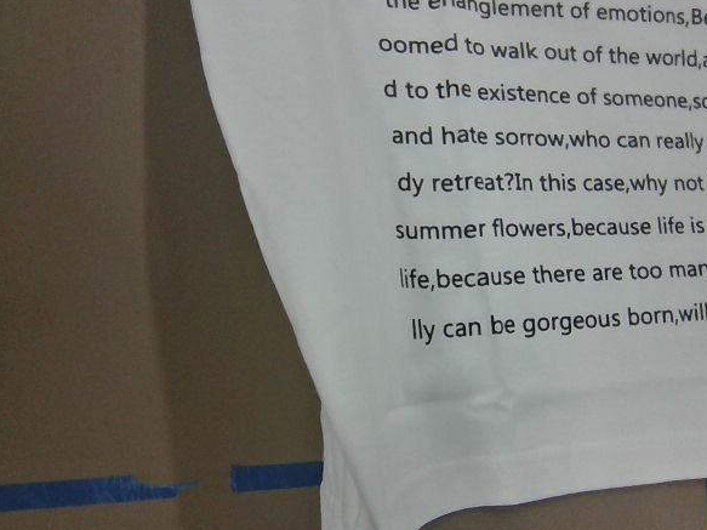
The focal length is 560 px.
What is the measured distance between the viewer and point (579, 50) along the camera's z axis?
273 millimetres

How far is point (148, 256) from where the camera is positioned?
0.760 feet

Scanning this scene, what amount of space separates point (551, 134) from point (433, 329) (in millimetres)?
108

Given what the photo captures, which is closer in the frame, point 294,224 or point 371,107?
point 294,224

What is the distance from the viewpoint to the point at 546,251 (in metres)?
0.255

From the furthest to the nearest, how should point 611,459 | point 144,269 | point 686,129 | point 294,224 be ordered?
point 686,129 > point 611,459 > point 144,269 > point 294,224

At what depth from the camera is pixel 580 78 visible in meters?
0.271

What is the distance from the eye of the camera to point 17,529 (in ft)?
0.676

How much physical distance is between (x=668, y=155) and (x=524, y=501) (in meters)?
0.177

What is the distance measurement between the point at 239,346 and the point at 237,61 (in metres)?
0.115

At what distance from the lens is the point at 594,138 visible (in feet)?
0.881

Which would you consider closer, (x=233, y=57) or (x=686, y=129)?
(x=233, y=57)

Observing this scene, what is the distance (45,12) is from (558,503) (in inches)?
12.05

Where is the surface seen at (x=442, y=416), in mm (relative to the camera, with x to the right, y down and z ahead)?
(37, 64, 238)

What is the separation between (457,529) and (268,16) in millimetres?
229

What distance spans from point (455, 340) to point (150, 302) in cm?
12.8

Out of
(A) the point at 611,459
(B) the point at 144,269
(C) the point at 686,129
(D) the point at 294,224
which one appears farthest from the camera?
(C) the point at 686,129

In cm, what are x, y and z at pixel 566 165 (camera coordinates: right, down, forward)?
(9.9, -4.6, 26.3)

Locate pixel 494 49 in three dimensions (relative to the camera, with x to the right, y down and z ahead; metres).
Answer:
(0.065, -0.100, 0.263)

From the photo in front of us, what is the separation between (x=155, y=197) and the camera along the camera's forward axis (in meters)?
0.235

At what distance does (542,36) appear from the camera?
10.61 inches

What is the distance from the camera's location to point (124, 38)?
0.790 feet
